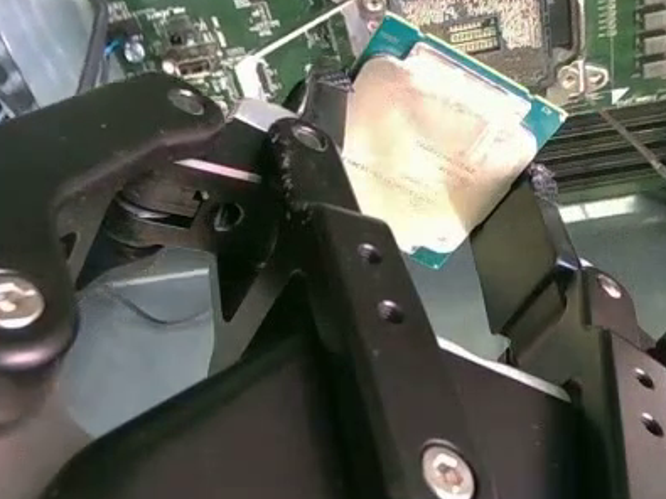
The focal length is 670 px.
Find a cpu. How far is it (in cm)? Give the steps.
Location: (435, 149)
Opposite edges: (348, 98), (503, 193)
Size in pixels = √((503 - 348)² + (193 - 98)²) = 182 px
Real size ≈ 4.1 cm
Depth = focal length × real size / size in pixels = 670 × 4.1 / 182 = 15.1 cm
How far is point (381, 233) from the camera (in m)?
0.092
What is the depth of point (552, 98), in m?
0.275
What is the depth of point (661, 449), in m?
0.081
